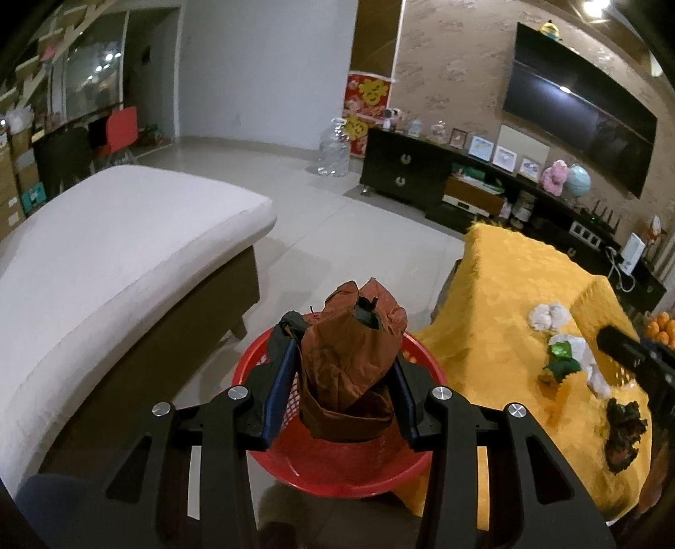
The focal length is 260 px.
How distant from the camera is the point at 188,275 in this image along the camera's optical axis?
0.356m

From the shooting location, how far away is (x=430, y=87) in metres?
1.317

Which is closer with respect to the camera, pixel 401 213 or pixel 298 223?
pixel 298 223

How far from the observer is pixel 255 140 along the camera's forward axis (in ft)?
7.309

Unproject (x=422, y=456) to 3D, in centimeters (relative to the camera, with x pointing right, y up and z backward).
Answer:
(6.9, -14.3, -17.1)

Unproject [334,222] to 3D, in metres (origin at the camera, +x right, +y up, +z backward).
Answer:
(-0.017, 0.293, -1.274)

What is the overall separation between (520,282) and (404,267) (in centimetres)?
65.7

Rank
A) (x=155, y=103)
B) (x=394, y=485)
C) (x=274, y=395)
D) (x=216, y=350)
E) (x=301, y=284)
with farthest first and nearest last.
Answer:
(x=155, y=103) > (x=301, y=284) > (x=216, y=350) > (x=394, y=485) > (x=274, y=395)

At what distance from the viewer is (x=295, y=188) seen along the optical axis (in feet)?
5.132

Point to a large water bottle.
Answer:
[335, 148]

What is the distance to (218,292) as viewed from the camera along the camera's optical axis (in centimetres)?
48.3

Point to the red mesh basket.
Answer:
(350, 468)

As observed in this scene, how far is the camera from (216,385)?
0.596 metres

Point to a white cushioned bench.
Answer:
(106,254)

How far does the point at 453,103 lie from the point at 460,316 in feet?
5.427

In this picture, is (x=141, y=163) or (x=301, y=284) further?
(x=141, y=163)

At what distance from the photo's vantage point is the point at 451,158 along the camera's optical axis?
1.203 metres

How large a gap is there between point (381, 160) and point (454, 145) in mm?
432

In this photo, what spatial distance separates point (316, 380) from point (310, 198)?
147.3 centimetres

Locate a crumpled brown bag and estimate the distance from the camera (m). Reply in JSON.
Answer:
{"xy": [350, 371], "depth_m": 0.094}

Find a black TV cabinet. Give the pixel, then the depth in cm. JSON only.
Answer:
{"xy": [415, 169], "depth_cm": 131.9}

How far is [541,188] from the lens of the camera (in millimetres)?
1048
